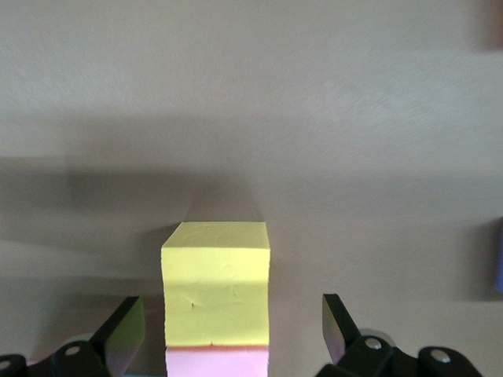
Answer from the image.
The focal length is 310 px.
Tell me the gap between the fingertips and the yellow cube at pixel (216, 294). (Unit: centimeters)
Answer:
1.2
